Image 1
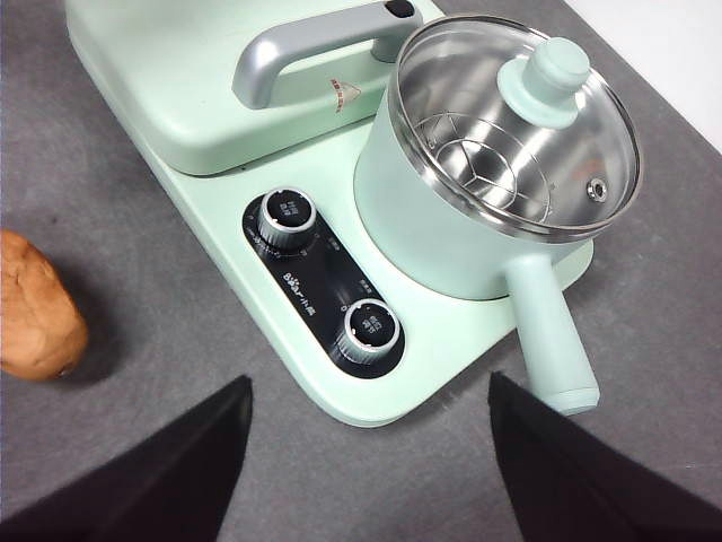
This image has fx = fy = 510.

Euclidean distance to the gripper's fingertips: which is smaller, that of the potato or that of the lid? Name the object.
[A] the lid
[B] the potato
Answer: [B] the potato
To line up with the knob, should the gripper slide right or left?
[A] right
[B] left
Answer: [B] left
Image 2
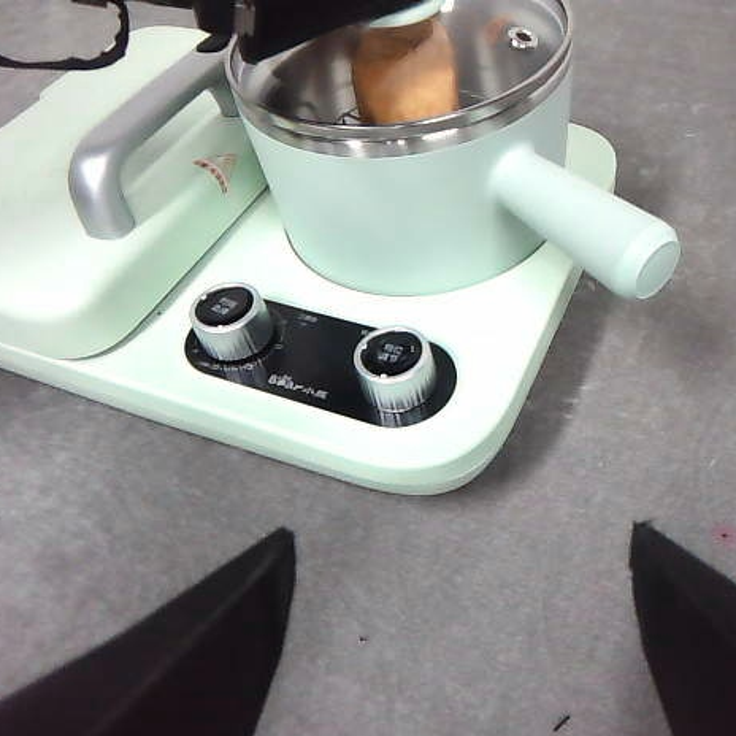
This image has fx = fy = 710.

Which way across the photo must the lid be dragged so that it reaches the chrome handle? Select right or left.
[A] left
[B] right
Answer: [A] left
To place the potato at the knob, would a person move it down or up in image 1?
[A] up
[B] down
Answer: [A] up
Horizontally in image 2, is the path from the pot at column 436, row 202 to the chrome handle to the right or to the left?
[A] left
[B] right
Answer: [A] left
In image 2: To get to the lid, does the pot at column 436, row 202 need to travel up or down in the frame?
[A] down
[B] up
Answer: [B] up
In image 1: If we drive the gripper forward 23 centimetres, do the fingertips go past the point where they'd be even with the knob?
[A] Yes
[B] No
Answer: [A] Yes
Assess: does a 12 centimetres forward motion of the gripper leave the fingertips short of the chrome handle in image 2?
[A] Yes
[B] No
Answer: [A] Yes
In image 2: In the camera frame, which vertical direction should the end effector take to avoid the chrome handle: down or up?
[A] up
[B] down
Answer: [B] down
